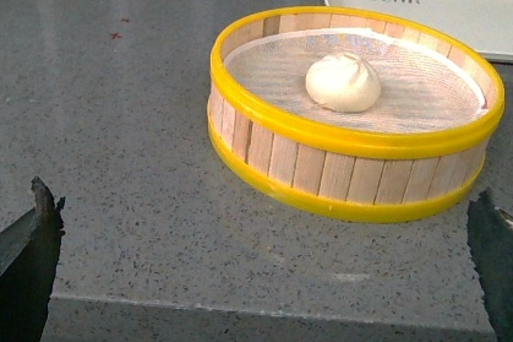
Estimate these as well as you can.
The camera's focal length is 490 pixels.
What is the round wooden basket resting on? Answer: It is resting on the speckled grey countertop.
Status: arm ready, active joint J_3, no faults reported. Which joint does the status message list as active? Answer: J_3
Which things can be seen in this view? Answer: A pale bun, a yellow-rimmed steamer basket with a mesh-like liner, a grey speckled countertop, part of a whitish flat object, a small red mark and two dark gripper fingers.
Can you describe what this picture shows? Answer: A single pale bun sits in a round wooden steamer basket with yellow rims on a speckled grey countertop, with dark gripper fingers at the left and right edges.
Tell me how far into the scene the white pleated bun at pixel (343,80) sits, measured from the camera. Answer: 364 mm.
